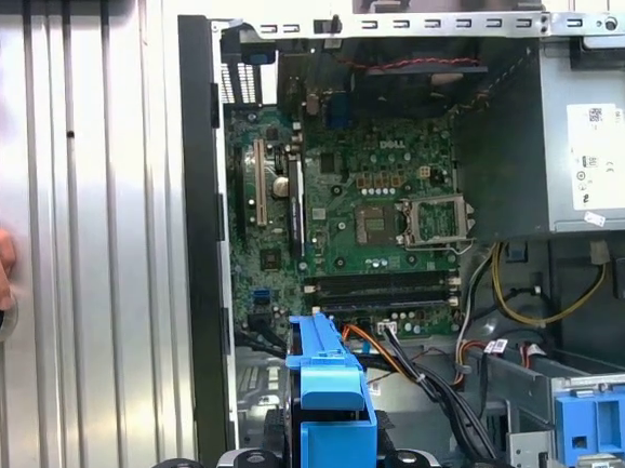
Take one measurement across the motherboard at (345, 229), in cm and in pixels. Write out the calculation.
True size ~ 20.3 cm
Edges: (344, 322), (347, 128)
Size in the image = sqrt((347 - 344)**2 + (322 - 128)**2) = 194 px
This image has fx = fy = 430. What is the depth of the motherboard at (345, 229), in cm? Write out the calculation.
Depth = focal length * true size / size in the image = 430 * 20.3 / 194 = 45.0 cm
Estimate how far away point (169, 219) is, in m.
0.45
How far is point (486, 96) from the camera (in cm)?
38.7
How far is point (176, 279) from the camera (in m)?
0.45
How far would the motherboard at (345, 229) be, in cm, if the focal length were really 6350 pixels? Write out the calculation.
Depth = focal length * true size / size in the image = 6350 * 20.3 / 194 = 664.5 cm
